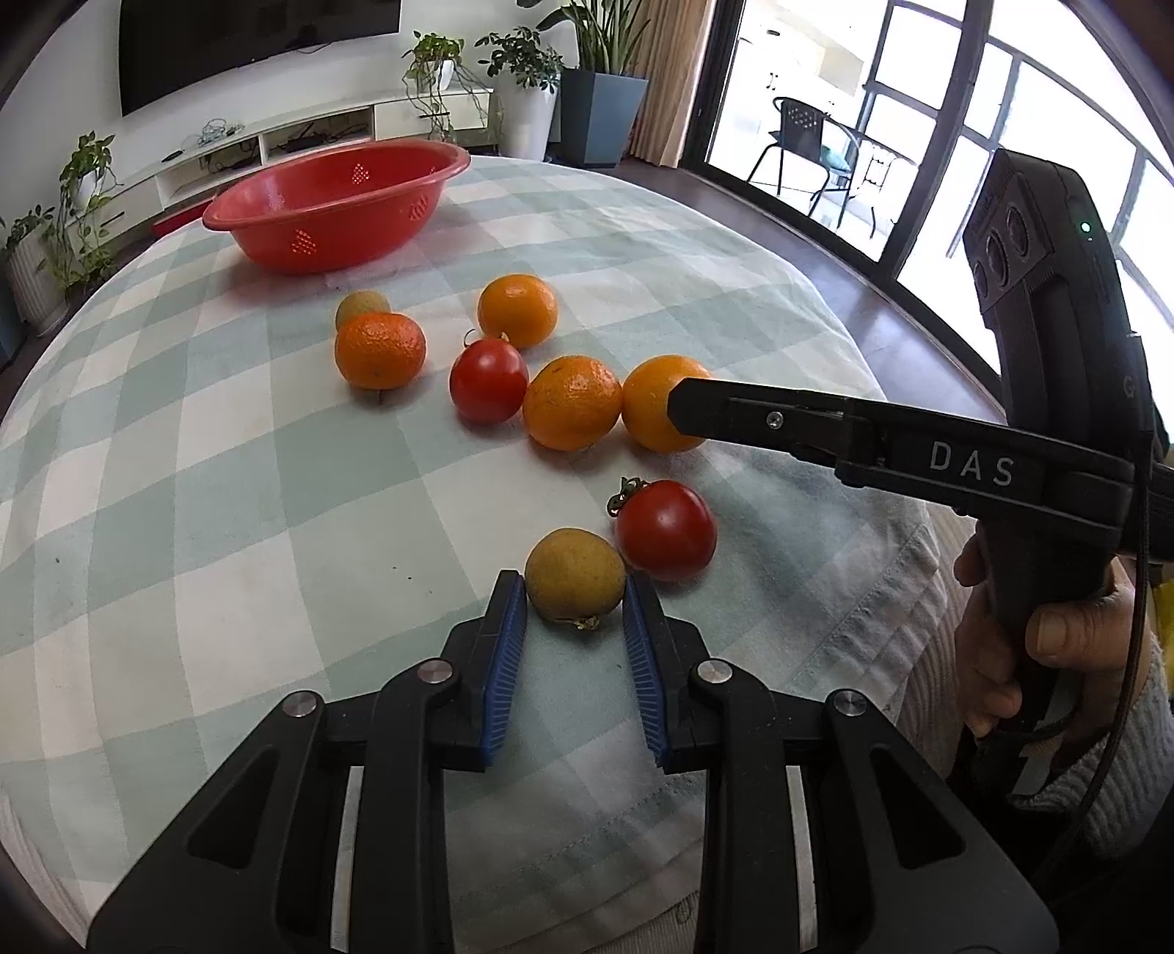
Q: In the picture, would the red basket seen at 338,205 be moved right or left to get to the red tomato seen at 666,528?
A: right
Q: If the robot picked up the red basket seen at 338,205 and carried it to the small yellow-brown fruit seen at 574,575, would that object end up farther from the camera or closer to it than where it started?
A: closer
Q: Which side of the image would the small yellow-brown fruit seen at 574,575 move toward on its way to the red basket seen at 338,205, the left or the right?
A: left
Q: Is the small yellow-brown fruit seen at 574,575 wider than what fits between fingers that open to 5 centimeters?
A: Nope.
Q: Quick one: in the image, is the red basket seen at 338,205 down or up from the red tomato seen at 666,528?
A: up
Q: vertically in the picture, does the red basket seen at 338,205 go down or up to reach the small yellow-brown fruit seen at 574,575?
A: down
